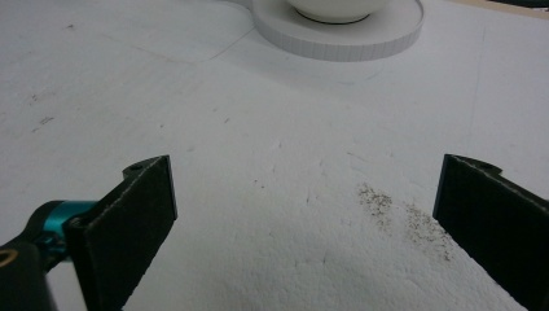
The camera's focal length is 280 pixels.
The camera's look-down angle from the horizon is 51°.
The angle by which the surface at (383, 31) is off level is 1°.
